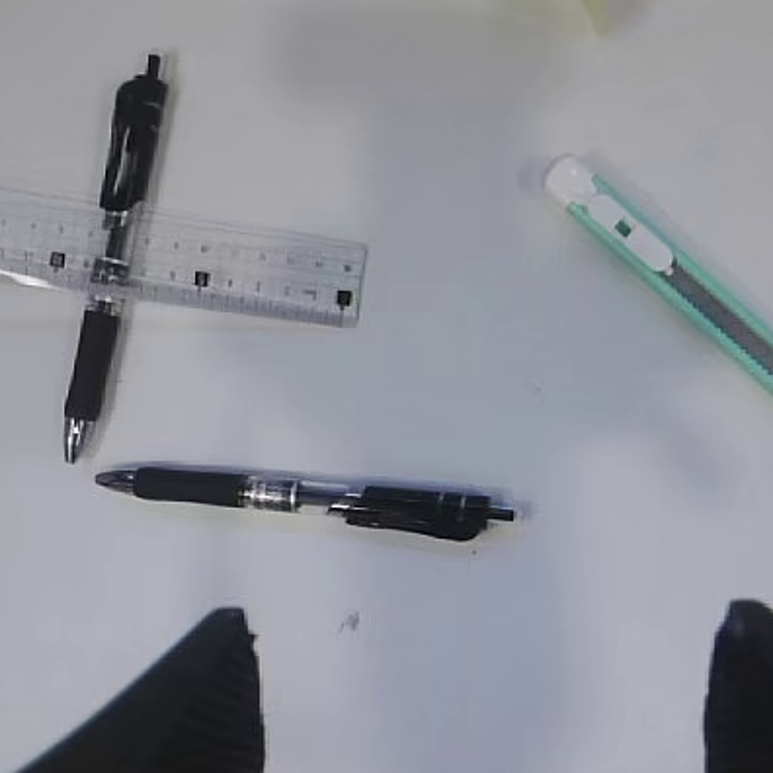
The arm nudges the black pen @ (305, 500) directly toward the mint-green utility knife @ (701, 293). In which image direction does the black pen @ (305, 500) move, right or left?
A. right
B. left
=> A
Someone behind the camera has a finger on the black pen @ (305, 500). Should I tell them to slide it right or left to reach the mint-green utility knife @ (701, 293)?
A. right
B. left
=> A
